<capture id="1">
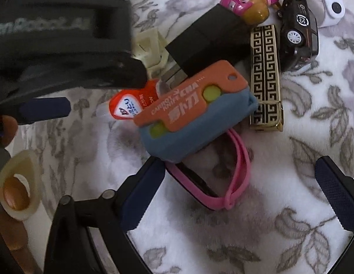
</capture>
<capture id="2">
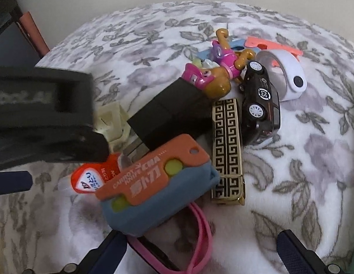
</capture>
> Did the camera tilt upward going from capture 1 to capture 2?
yes
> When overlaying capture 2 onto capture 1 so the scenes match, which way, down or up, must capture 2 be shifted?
up
